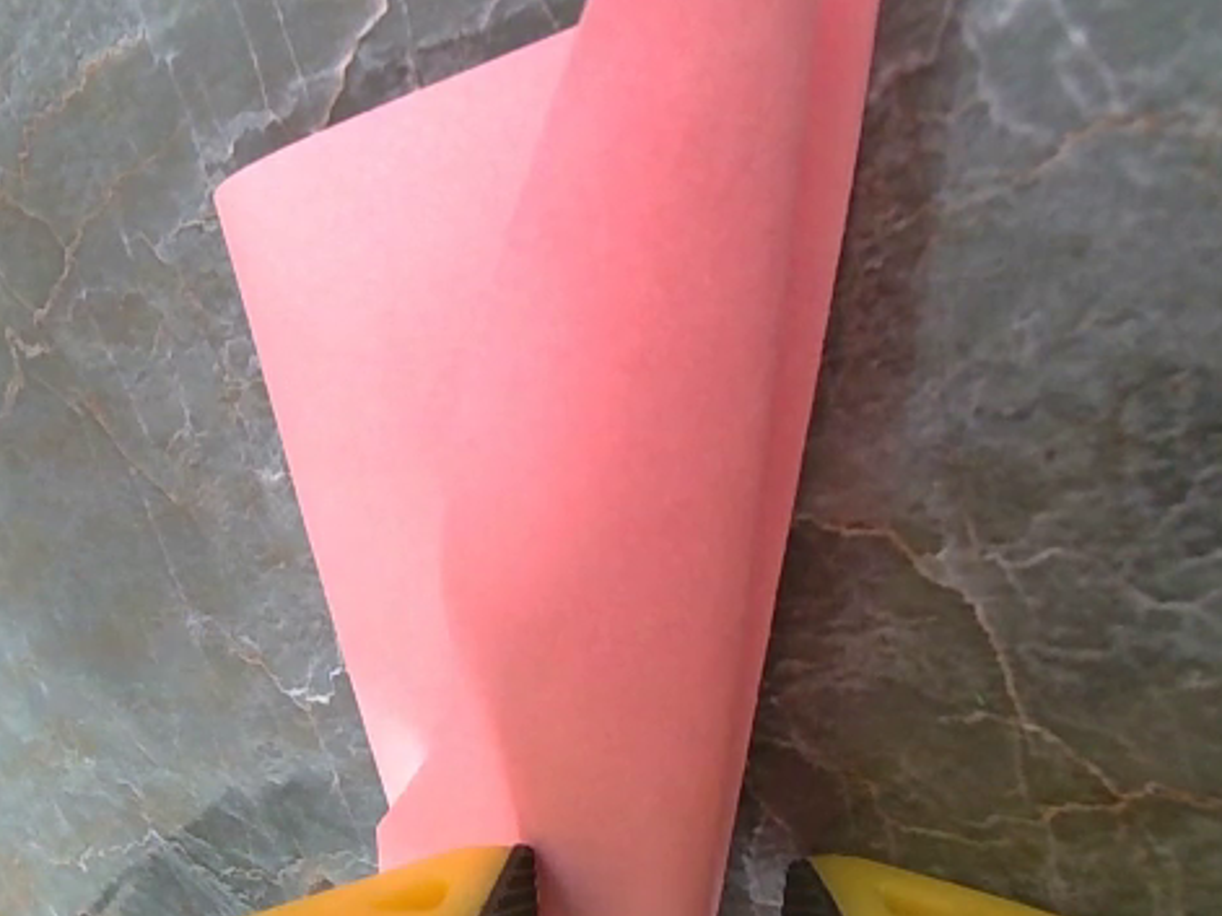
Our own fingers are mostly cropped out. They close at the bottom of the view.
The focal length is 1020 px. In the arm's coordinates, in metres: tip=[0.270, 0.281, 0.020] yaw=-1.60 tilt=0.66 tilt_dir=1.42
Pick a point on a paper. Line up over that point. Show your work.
Paper: pixel (538, 284)
Where the gripper would land: (672, 888)
Offset right in the picture ≈ -0.014 m
Offset up in the picture ≈ 0.054 m
Picture right, in the arm's axes = (cos(yaw), sin(yaw)) = (cos(-1.60), sin(-1.60)) = (-0.029, -1.000)
Picture up, in the arm's axes = (-sin(yaw), cos(yaw)) = (1.000, -0.029)
Move = offset right · picture right + offset up · picture up = -0.014 · (-0.029, -1.000) + 0.054 · (1.000, -0.029) = (0.054, 0.012) m
Target = tip + move = (0.270, 0.281) + (0.054, 0.012) = (0.324, 0.293) m
Distance to move = √(0.054² + 0.012²) = 0.055 m
Lined up before moving (within 0.02 m)? 0.055 ≥ 0.02, so no
